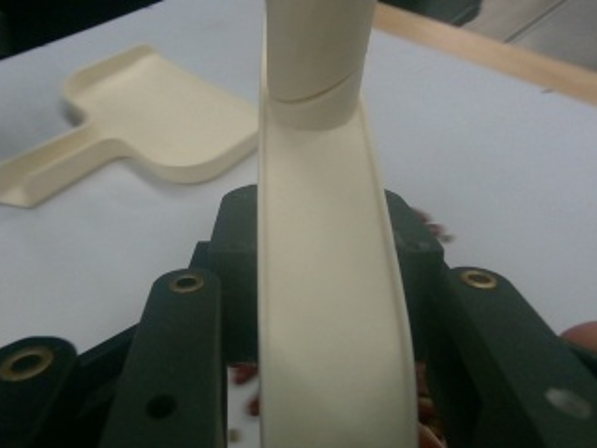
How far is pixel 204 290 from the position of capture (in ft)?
0.236

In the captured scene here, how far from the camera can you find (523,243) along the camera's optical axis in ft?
0.787

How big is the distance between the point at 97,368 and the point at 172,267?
16.4cm

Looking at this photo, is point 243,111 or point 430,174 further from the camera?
point 243,111

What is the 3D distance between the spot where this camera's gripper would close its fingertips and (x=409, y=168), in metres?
0.188

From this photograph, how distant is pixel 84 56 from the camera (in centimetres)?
38.0

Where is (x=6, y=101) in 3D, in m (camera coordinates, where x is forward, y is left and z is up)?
(0.331, 0.248, 0.104)

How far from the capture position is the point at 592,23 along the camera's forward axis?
77.20 inches

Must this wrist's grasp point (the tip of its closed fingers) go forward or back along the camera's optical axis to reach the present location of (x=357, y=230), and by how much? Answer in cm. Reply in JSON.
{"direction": "back", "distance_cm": 3.3}

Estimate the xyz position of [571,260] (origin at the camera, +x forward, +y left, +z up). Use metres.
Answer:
(0.233, -0.152, -0.020)

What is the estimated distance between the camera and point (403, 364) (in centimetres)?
6.7

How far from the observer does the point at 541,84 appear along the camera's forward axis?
0.385 meters

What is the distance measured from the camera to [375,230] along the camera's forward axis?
8.0 cm

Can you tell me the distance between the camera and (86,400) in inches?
2.45

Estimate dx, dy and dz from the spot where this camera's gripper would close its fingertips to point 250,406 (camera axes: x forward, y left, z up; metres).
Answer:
(0.065, 0.024, -0.074)

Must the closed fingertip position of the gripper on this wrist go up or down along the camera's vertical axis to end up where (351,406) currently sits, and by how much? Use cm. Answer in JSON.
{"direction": "down", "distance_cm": 2.2}

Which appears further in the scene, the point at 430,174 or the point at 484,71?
the point at 484,71

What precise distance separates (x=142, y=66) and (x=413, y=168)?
0.255m

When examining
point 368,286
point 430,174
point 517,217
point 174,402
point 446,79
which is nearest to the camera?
point 174,402

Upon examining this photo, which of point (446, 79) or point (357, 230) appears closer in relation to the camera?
point (357, 230)

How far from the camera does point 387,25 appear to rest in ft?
1.480

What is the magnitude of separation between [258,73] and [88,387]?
1.106 feet

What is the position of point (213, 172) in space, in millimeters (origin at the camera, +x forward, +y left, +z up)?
(267, 57, 34)

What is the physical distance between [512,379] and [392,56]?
0.377 metres

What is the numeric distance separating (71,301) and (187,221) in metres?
0.077

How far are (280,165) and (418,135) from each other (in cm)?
24.1

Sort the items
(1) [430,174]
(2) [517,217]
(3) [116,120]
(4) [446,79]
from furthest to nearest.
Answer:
(4) [446,79] > (3) [116,120] > (1) [430,174] > (2) [517,217]
